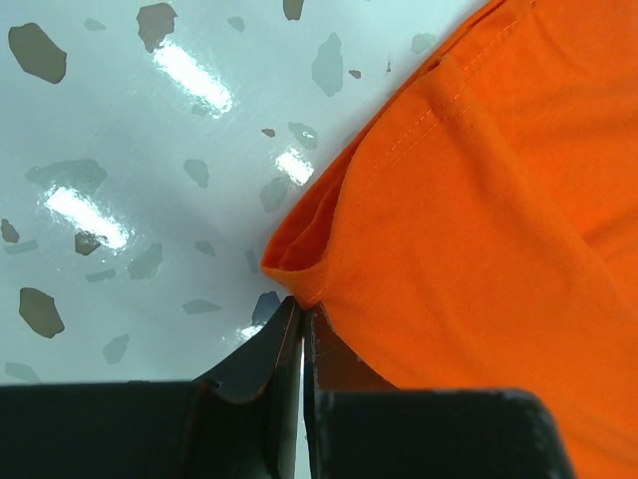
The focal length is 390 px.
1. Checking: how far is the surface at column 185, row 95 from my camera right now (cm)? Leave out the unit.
14
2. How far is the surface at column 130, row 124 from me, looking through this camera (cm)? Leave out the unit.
14
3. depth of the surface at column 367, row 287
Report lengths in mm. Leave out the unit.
171
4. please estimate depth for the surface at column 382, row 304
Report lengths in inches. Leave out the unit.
7
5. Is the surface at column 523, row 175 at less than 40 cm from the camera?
Yes
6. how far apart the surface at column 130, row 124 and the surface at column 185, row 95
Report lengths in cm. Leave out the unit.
2
